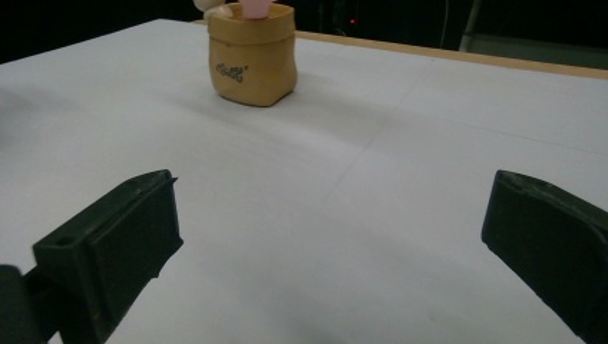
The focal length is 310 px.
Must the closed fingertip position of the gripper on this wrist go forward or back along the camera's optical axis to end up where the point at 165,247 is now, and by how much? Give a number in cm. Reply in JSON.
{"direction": "back", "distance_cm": 3.2}

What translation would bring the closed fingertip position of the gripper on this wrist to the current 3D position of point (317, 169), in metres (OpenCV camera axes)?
(0.001, -0.008, 0.102)

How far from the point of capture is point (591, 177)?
197mm

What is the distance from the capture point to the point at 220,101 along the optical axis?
0.999ft

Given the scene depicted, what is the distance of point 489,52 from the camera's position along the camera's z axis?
4.829 ft

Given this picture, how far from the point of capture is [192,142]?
248 mm

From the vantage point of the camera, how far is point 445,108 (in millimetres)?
276

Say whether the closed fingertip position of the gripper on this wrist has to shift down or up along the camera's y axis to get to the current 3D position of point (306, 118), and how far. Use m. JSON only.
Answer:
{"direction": "up", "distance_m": 0.053}

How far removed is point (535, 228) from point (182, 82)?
1.153 ft

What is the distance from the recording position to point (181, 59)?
406 mm

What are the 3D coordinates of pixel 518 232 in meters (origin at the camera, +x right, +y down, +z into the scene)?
(0.053, 0.015, 0.076)

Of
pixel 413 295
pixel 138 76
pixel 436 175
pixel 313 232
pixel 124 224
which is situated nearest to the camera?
pixel 124 224

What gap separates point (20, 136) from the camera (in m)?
0.266

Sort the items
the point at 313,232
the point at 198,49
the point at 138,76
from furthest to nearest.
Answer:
the point at 198,49 > the point at 138,76 > the point at 313,232

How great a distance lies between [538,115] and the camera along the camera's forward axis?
259 mm

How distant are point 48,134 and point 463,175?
334mm

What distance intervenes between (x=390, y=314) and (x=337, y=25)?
2049 mm

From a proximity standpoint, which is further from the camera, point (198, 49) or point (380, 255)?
point (198, 49)

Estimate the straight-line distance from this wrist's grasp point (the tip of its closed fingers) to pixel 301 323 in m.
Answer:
0.062

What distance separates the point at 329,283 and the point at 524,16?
1704 millimetres

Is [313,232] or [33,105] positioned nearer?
[313,232]

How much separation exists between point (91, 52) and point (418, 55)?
0.452 meters

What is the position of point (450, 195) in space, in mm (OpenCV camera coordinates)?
(90, 15, 189)

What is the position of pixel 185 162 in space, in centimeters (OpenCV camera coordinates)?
(-8.6, -0.7, 22.8)

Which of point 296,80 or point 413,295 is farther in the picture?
point 296,80

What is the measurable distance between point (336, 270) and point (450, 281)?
0.053m

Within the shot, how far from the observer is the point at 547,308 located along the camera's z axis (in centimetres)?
13.3
